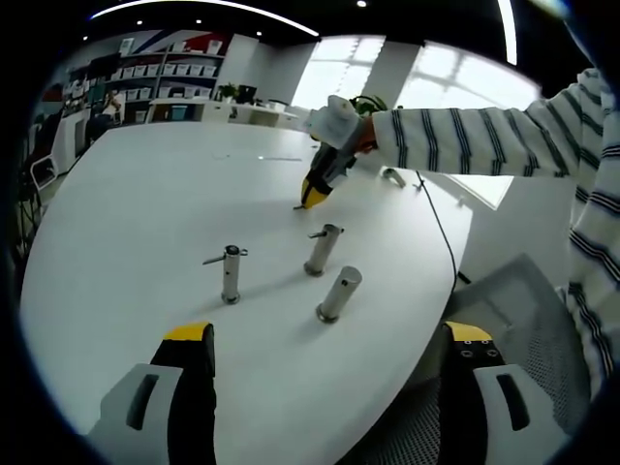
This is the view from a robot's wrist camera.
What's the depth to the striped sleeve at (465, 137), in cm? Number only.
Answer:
22.0
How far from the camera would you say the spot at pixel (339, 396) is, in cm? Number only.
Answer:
13.7
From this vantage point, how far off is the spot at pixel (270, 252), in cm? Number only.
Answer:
25.5
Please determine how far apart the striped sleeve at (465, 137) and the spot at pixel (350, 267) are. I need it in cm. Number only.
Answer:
25.4
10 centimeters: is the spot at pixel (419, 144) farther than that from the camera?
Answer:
Yes.
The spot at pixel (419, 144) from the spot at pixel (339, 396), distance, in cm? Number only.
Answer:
32.8
